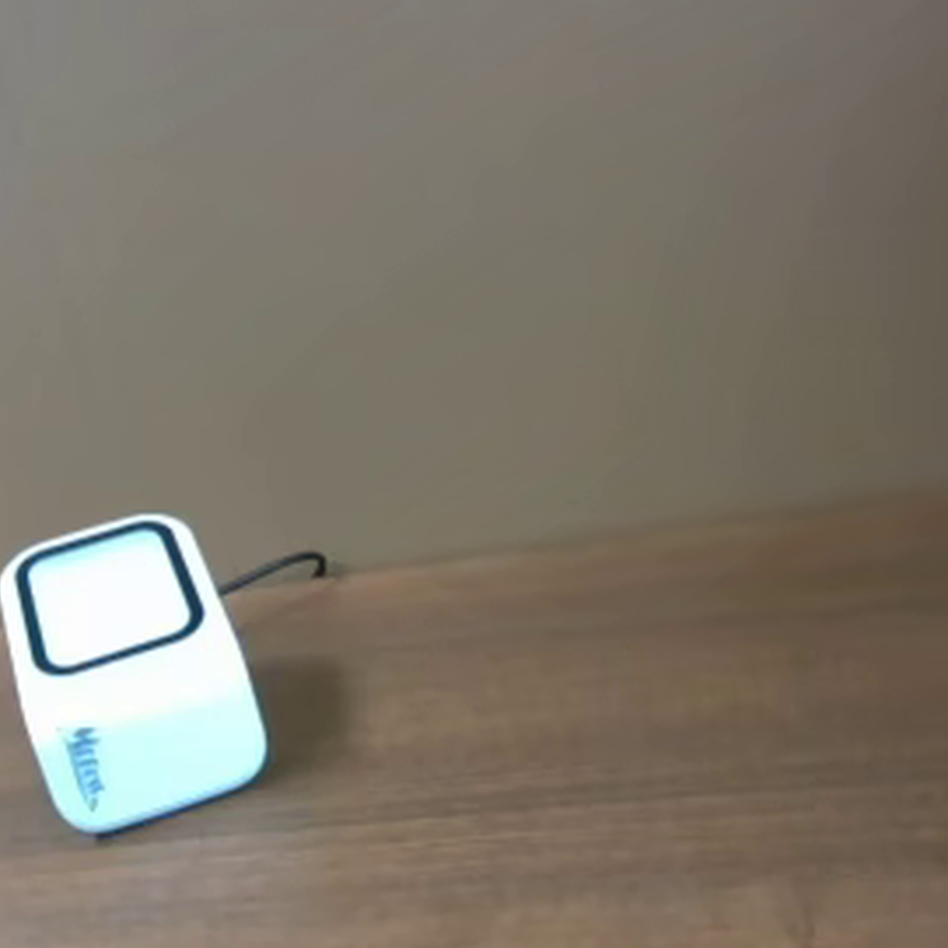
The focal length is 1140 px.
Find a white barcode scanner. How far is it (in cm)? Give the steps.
Position in the image: (138, 697)
Edges: (23, 705), (235, 634)
Size in the image = sqrt((235 - 23)^2 + (705 - 634)^2) = 224 px
Actual size: about 8.8 cm
Distance from the camera = focal length * actual size / size in the image = 1140 * 8.8 / 224 = 44.8 cm
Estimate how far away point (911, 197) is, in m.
0.53
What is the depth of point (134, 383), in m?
0.61
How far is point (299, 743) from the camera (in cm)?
49.7
